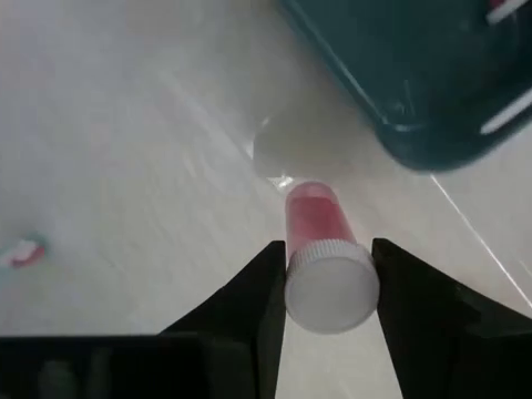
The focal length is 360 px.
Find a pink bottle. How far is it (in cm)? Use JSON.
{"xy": [331, 292], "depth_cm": 9.6}
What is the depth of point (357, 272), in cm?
9.5
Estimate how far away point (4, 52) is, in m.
0.259
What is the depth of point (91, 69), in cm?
25.9
